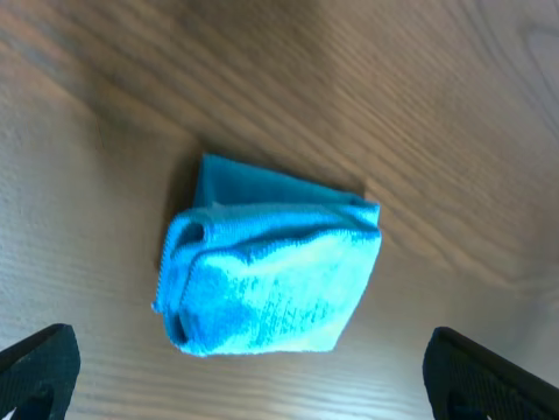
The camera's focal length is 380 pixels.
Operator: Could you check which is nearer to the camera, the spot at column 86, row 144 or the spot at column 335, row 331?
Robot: the spot at column 86, row 144
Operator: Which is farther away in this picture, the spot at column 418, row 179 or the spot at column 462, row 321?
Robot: the spot at column 462, row 321
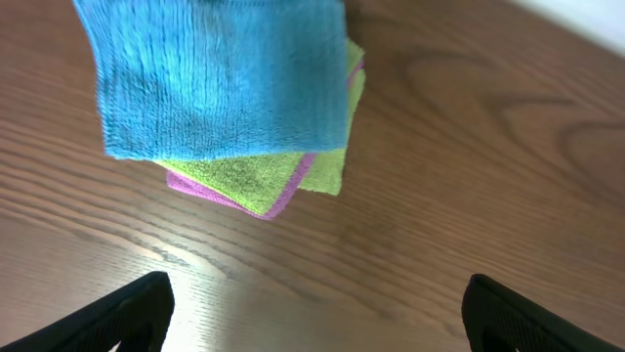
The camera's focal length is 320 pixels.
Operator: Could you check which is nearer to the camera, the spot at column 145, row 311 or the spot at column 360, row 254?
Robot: the spot at column 145, row 311
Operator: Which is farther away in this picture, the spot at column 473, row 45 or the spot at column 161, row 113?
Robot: the spot at column 473, row 45
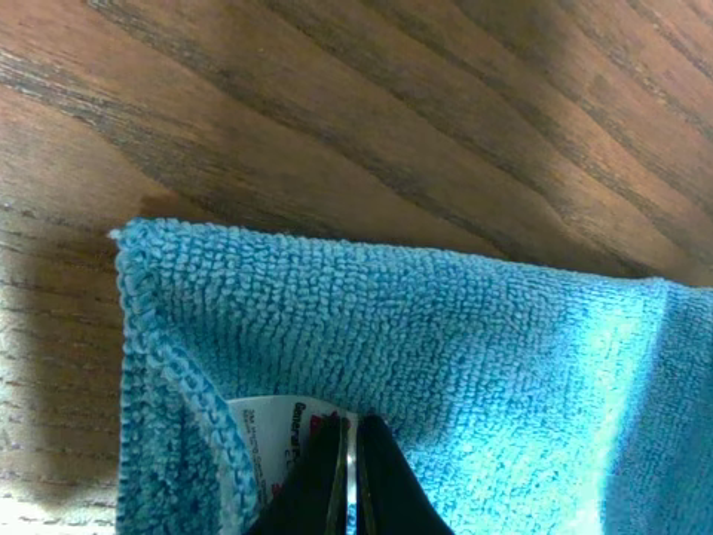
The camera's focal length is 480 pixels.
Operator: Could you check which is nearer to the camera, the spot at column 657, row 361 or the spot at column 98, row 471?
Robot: the spot at column 98, row 471
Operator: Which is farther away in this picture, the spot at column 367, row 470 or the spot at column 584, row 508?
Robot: the spot at column 584, row 508
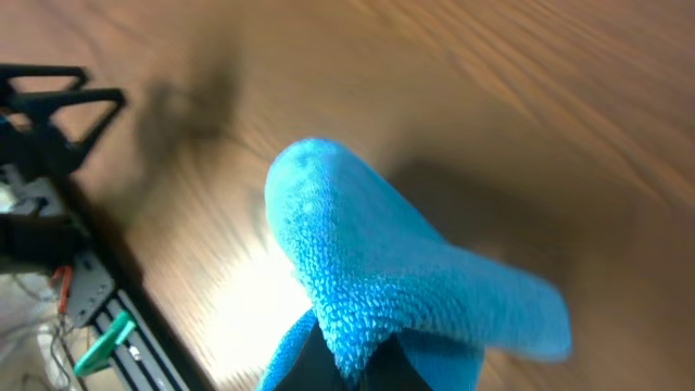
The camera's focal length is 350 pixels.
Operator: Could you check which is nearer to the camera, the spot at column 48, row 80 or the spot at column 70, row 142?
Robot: the spot at column 70, row 142
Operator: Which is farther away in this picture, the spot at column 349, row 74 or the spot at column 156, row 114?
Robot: the spot at column 156, row 114
